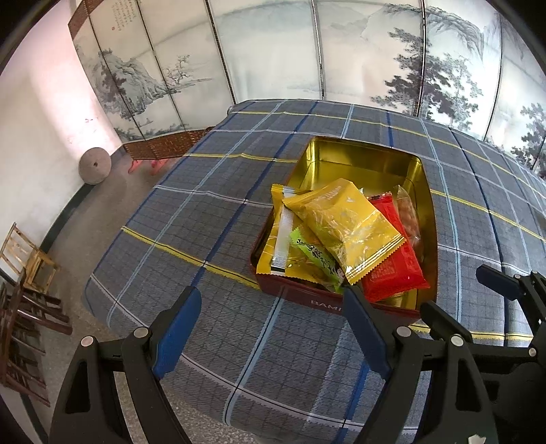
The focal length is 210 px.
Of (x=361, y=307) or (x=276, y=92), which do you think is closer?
(x=361, y=307)

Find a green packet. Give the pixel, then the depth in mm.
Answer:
[314, 256], 171 mm

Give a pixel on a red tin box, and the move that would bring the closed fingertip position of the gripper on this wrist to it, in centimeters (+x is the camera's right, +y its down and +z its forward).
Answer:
(307, 301), offset (3.3, 2.9, 5.5)

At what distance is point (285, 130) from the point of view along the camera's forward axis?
1.390 feet

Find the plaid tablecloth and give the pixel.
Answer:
(191, 222)

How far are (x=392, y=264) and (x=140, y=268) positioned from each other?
311 millimetres

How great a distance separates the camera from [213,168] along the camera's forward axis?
1.226ft

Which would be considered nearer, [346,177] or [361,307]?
[361,307]

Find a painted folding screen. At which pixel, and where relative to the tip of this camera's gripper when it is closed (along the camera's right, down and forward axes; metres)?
(273,51), offset (0.007, -0.917, 0.618)

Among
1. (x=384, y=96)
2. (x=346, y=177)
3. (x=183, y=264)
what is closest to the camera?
(x=183, y=264)

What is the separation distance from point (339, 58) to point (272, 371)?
3.667 ft

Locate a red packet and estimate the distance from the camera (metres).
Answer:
(392, 266), 0.154 metres

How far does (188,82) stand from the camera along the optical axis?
97.6cm

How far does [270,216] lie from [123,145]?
2.299 metres

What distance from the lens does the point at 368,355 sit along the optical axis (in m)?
0.070

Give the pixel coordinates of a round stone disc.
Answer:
(95,166)

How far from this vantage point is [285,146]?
0.383 meters

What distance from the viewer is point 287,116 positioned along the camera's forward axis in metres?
0.472

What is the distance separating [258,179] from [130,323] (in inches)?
11.30

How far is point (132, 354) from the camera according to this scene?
54mm

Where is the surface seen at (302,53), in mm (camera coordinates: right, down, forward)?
(145, -850, 728)

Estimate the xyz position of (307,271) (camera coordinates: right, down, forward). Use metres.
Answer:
(0.030, 0.034, 0.176)

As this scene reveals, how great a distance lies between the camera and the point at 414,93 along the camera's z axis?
646 millimetres
